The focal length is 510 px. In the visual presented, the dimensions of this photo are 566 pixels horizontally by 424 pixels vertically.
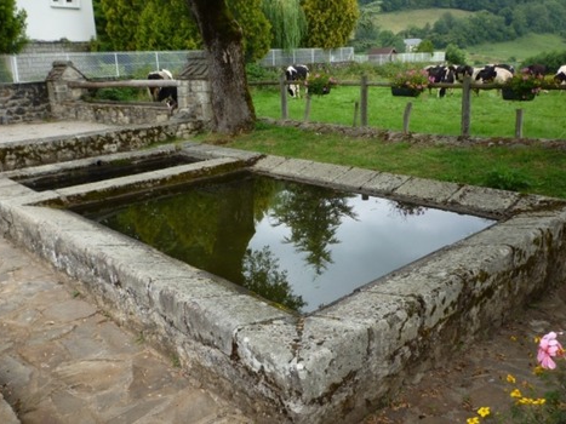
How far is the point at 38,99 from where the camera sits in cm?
1478

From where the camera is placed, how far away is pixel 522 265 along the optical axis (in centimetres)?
353

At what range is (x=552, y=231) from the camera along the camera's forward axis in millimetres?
3816

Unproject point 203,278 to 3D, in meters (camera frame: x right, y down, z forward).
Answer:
(-0.50, 0.41, 3.19)

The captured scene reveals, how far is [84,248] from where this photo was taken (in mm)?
3706

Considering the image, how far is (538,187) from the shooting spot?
5484mm

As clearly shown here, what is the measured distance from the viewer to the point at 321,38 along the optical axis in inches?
1131

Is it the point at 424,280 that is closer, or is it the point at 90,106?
the point at 424,280

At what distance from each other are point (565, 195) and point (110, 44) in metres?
20.8

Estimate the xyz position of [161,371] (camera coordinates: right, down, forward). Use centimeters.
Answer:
(-71, 93, 300)

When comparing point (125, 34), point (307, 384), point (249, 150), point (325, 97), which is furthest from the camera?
point (125, 34)

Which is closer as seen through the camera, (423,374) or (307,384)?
(307,384)

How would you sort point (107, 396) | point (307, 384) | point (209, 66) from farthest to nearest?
1. point (209, 66)
2. point (107, 396)
3. point (307, 384)

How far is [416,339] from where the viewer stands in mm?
2764

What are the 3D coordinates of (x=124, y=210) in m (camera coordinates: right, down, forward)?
(-1.62, -0.02, 5.24)

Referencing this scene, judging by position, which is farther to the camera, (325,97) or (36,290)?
(325,97)

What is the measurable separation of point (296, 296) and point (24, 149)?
6540mm

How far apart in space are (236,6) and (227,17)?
12.8 metres

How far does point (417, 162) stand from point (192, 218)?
3.31 m

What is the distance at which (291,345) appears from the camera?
2.33 metres

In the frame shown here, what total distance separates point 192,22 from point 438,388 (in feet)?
64.6

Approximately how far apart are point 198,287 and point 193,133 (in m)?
7.40

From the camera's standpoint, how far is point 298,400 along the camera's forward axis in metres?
2.22
